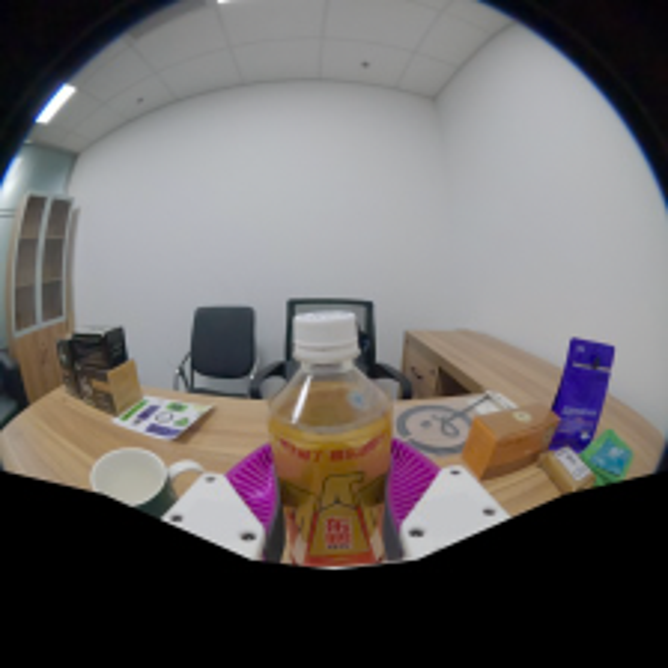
<question>Is the green cup at pixel (138, 475) at a shallower depth than the white-capped bottle at pixel (329, 448)? (yes/no)</question>
<answer>No.</answer>
<question>How far does point (329, 210) lie from the point of view of this shot? Answer in meters. Tell me briefly.</question>
<answer>Measured from the camera, point (329, 210) is 1.473 m away.</answer>
<question>Give me the direct distance from the green cup at pixel (138, 475) to the white-capped bottle at pixel (329, 448). Answer in meters. Use a full sentence.</question>
<answer>The Euclidean distance from the green cup at pixel (138, 475) to the white-capped bottle at pixel (329, 448) measures 0.227 m.</answer>
<question>Of the two, point (246, 338) and point (305, 538), which one is farther back? Use a full sentence.</question>
<answer>Measured from the camera, the farther of point (246, 338) and point (305, 538) is point (246, 338).</answer>
<question>I need to know which of point (404, 433) and point (532, 278) is farther from the camera. Use a full sentence.</question>
<answer>Between point (404, 433) and point (532, 278), the more distant from the lens is point (532, 278).</answer>
<question>Is point (463, 335) less than 2 m from the camera? (yes/no)</question>
<answer>Yes.</answer>
<question>How far does the camera sit from point (153, 407)? Answer in meters. Tell me briefly.</question>
<answer>The camera is separated from point (153, 407) by 0.423 m.</answer>
<question>From point (404, 433), how far is point (532, 278)? Answer in meters. Use a full sentence.</question>
<answer>The real-world distance between point (404, 433) and point (532, 278) is approximately 0.958 m.</answer>
